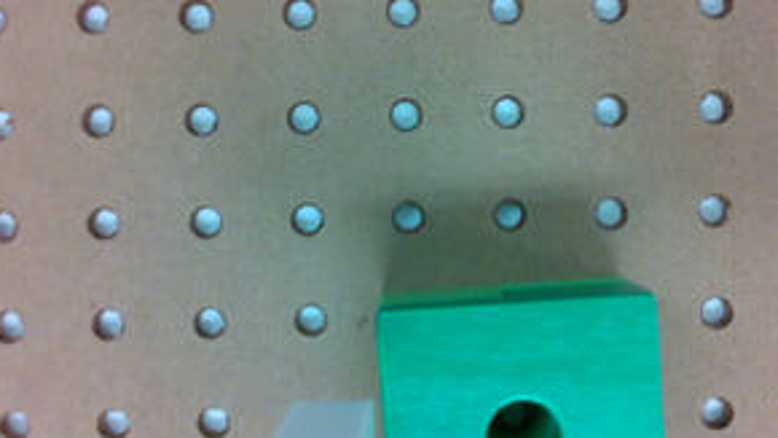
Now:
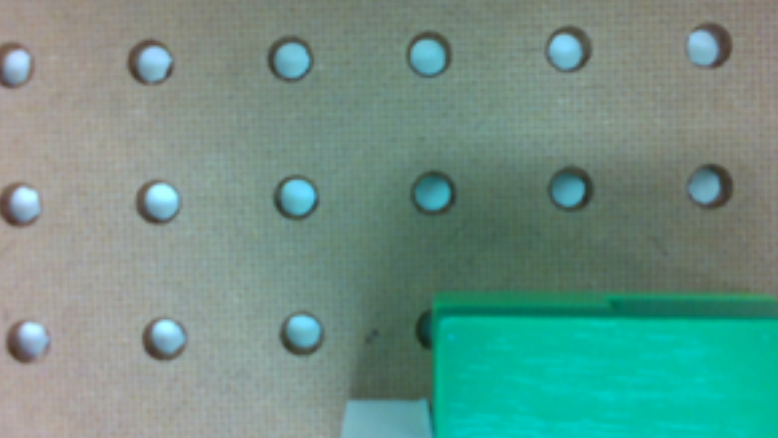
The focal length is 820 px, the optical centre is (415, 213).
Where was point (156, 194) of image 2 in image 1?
[204, 216]
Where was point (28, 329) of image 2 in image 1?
[108, 315]
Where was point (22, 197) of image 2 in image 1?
[105, 217]
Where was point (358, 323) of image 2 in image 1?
[352, 313]
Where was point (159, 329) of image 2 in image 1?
[206, 315]
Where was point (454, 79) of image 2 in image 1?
[424, 133]
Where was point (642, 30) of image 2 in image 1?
[562, 99]
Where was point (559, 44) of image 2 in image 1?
[502, 107]
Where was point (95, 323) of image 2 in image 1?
[158, 311]
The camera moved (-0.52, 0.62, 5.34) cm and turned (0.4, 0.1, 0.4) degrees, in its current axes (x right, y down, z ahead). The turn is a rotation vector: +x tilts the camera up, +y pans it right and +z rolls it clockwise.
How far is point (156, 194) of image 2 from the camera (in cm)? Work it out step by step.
Same point in image 1: (204, 216)
Lens distortion: small
With the camera's turn undone = (204, 216) rotated by (-0.4, -0.1, -0.4) degrees = (203, 223)
Disparity in x = 203 - 156 = 47 px
Pixels from centre = 203 - 415 = -212 px
Depth = (focal length · move right - pixels from centre · move ahead) / disparity = (820 · (-0.52) - (-212) · 5.34) / 47 = (-426.4 - (-1132.08)) / 47 = 705.68 / 47 = 15.0 cm
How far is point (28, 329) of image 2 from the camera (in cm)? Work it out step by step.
Same point in image 1: (108, 315)
Lens distortion: small
With the camera's turn undone = (108, 315) rotated by (-0.4, -0.1, -0.4) degrees = (107, 323)
Disparity in x = 107 - 28 = 79 px
Pixels from centre = 107 - 415 = -308 px
Depth = (focal length · move right - pixels from centre · move ahead) / disparity = (820 · (-0.52) - (-308) · 5.34) / 79 = (-426.4 - (-1644.72)) / 79 = 1218.32 / 79 = 15.4 cm
